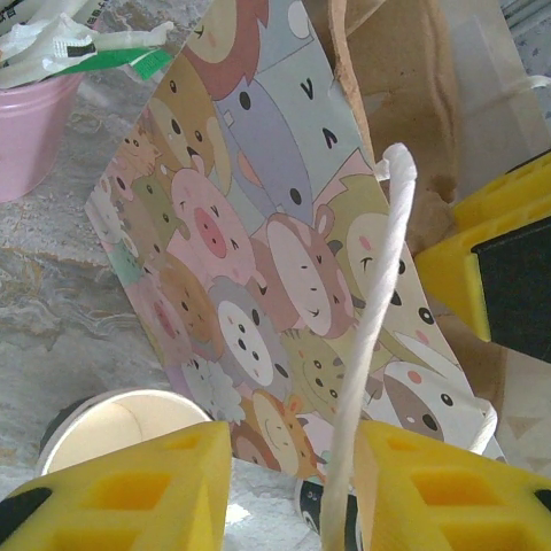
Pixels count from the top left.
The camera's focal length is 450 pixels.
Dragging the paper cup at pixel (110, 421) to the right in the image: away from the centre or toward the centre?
Toward the centre.
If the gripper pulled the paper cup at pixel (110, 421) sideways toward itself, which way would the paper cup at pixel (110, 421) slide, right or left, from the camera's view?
Right.
